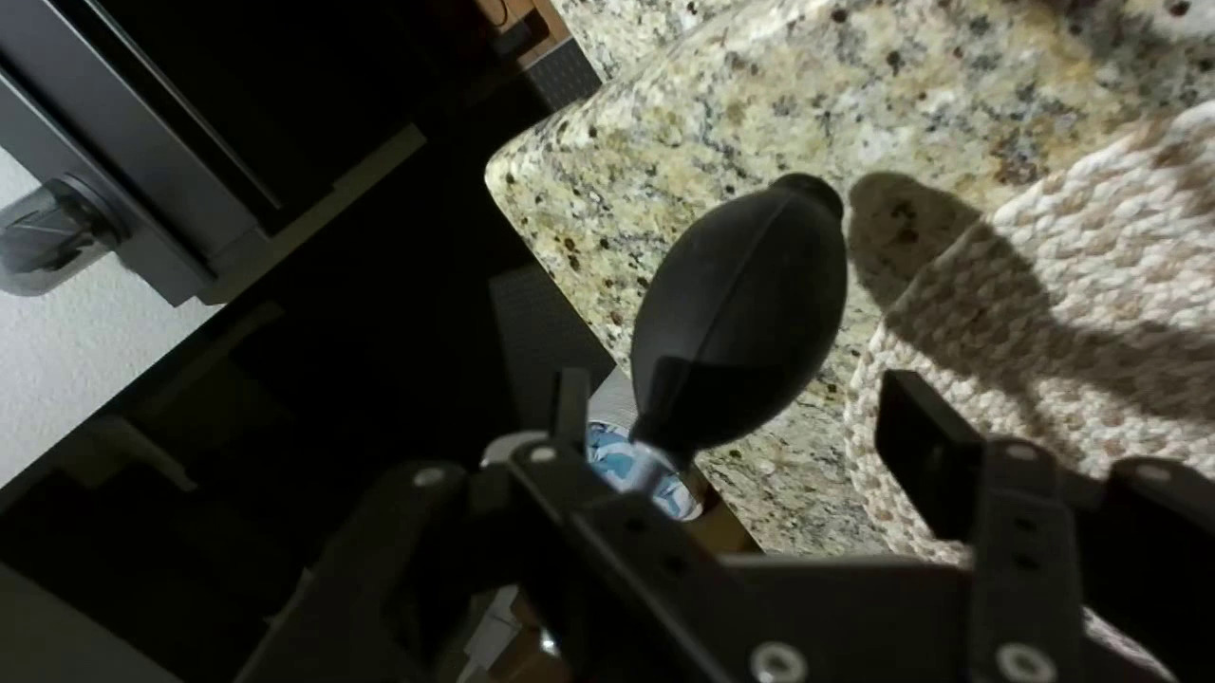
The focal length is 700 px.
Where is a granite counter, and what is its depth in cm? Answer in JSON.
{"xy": [664, 161], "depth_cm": 26.8}
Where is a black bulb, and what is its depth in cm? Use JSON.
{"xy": [750, 304], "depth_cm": 16.3}
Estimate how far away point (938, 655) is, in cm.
8.1
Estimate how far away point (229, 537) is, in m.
2.940
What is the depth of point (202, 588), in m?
2.969
